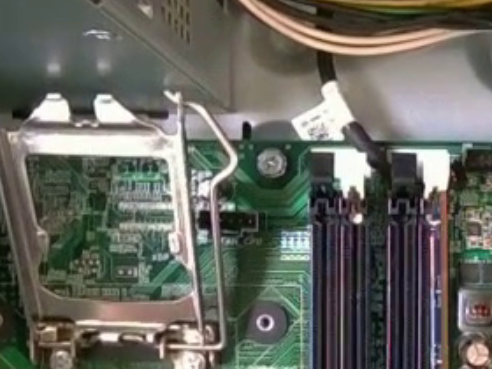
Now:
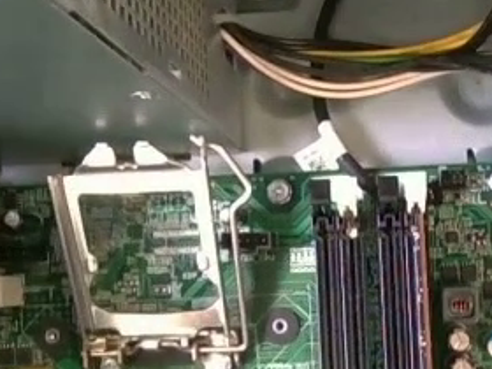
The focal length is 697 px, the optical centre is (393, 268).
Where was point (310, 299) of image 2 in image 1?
[302, 293]
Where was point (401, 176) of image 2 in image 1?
[419, 154]
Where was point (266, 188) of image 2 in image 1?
[256, 159]
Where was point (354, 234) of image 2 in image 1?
[358, 220]
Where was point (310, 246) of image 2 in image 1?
[305, 231]
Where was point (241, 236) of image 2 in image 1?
[223, 215]
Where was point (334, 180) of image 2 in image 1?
[339, 153]
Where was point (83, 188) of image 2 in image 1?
[33, 147]
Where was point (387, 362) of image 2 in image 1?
out of view
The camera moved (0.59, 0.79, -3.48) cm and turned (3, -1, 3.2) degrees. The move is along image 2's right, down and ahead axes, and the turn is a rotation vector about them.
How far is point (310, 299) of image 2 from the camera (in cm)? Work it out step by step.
Same point in image 1: (302, 293)
Lens distortion: small
With the camera's turn undone = (302, 293) rotated by (-3, 1, -3.2) degrees = (317, 334)
Disparity in y = 334 - 299 = 35 px
Pixels from centre = 334 - 268 = 66 px
Depth = (focal length * move down - pixels from centre * move ahead) / disparity = (697 * 0.79 - 66 * (-3.48)) / 35 = (550.63 - (-229.68)) / 35 = 780.31 / 35 = 22.3 cm
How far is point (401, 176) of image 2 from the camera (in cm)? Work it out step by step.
Same point in image 1: (419, 154)
Lens distortion: small
With the camera's turn undone = (419, 154) rotated by (-3, 1, -3.2) degrees = (426, 190)
Disparity in x = 426 - 401 = 25 px
Pixels from centre = 426 - 393 = 33 px
Depth = (focal length * move right - pixels from centre * move ahead) / disparity = (697 * 0.59 - 33 * (-3.48)) / 25 = (411.23 - (-114.84)) / 25 = 526.07 / 25 = 21.0 cm
